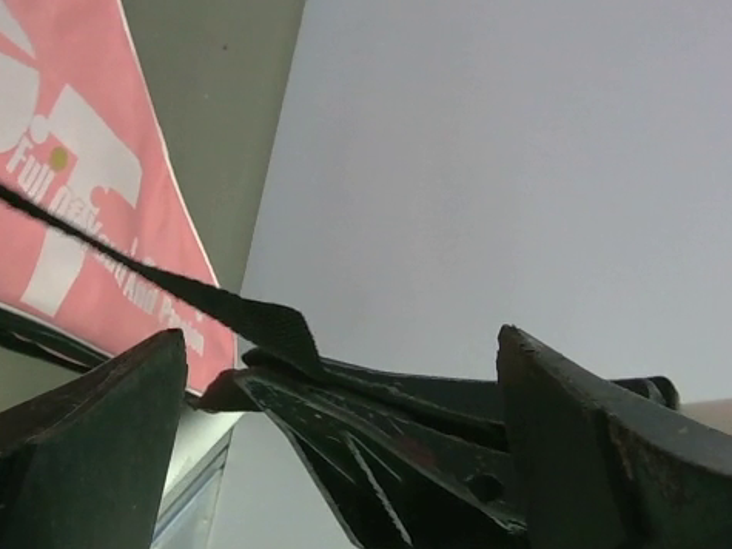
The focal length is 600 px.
<question>which one closer to camera, point (x=299, y=264) or the strap located at (x=19, y=204)?</question>
<answer>The strap located at (x=19, y=204).</answer>
<question>What is the depth value of point (x=74, y=45)?</question>
<answer>27.8 cm.</answer>
<question>Of the two, point (x=510, y=244) and point (x=635, y=386), which one is farther back?</question>
<answer>Point (x=510, y=244).</answer>
<question>Range to point (x=279, y=270)?</question>
<answer>71.7 cm.</answer>
<question>What's the length of the vector from the strap located at (x=19, y=204) to point (x=635, y=386)?</question>
<answer>25.3 cm.</answer>
<question>Is point (x=558, y=255) in excess of 200 cm from the lens?</question>
<answer>No.</answer>
